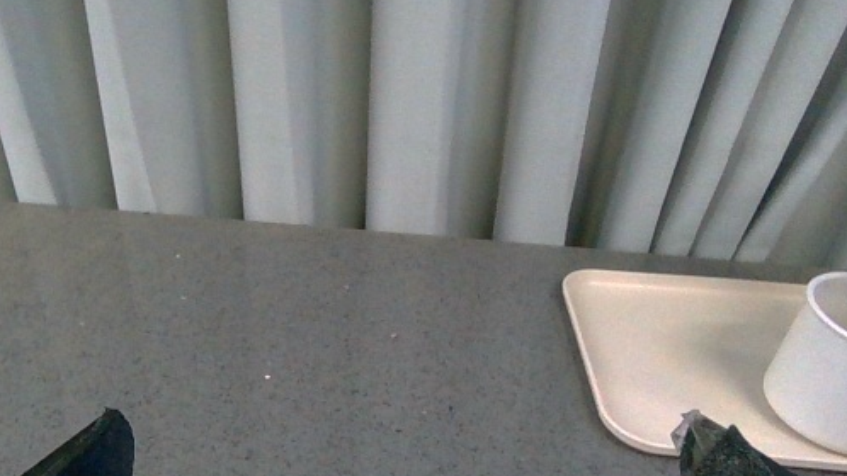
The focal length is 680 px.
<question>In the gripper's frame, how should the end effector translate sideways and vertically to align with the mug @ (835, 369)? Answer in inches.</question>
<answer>Right 11.4 in; down 6.8 in.</answer>
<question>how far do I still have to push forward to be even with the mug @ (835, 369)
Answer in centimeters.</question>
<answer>Approx. 24.9 cm.</answer>
